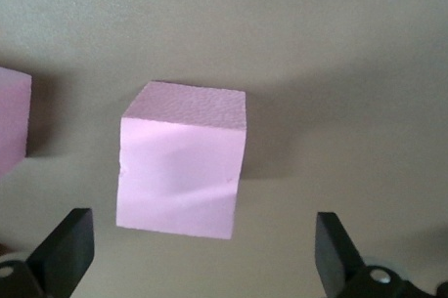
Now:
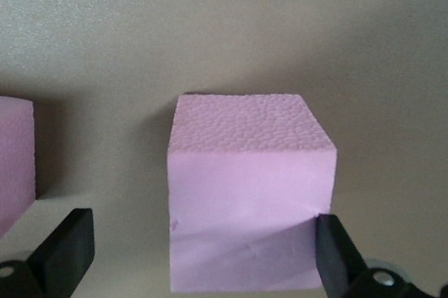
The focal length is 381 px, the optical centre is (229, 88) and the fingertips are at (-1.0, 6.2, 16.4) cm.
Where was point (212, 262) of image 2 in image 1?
[149, 206]
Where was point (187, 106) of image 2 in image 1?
[151, 89]
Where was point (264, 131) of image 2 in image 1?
[200, 112]
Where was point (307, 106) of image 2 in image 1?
[245, 101]
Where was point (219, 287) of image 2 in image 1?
[153, 227]
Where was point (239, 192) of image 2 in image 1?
[173, 154]
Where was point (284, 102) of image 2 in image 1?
[228, 95]
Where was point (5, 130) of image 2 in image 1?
[7, 95]
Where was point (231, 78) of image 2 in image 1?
[191, 73]
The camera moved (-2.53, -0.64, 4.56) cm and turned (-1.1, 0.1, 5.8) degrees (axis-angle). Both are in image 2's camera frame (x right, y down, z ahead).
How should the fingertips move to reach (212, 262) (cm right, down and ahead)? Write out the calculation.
Same point in image 1: (149, 206)
Lens distortion: small
Without the rotation = (149, 206) rotated by (1.1, -0.1, -5.8) degrees = (161, 206)
Shift in y = 206 - 262 = -56 px
Pixels from centre = 206 - 88 = 118 px
Depth = (focal length * move down - pixels from centre * move ahead) / shift = (381 * (-0.64) - 118 * 4.56) / (-56) = (-243.84 - 538.08) / (-56) = -781.92 / (-56) = 14.0 cm
Right of the camera = (x - centre x) * depth / focal length = (212 - 229) * 14.0 / 381 = -0.6 cm
Down from the camera = (y - centre y) * depth / focal length = (262 - 88) * 14.0 / 381 = 6.4 cm
From the fingertips = (right, down, depth) - fingertips = (-0.6, 6.4, 14.0) - (-1.0, 6.2, 16.4) = (0.4, 0.2, -2.4) cm
Between the fingers? yes
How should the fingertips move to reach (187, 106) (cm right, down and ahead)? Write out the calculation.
Same point in image 1: (151, 89)
Lens distortion: small
Without the rotation = (151, 89) rotated by (1.1, -0.1, -5.8) degrees = (150, 90)
Shift in x = 150 - 187 = -37 px
Pixels from centre = 150 - 229 = -79 px
Depth = (focal length * move right - pixels from centre * move ahead) / shift = (381 * (-2.53) - (-79) * 4.56) / (-37) = (-963.93 - (-360.24)) / (-37) = -603.69 / (-37) = 16.3 cm
Right of the camera = (x - centre x) * depth / focal length = (187 - 229) * 16.3 / 381 = -1.8 cm
Down from the camera = (y - centre y) * depth / focal length = (106 - 88) * 16.3 / 381 = 0.8 cm
From the fingertips = (right, down, depth) - fingertips = (-1.8, 0.8, 16.3) - (-1.0, 6.2, 16.4) = (-0.8, -5.4, -0.1) cm
Between the fingers? no
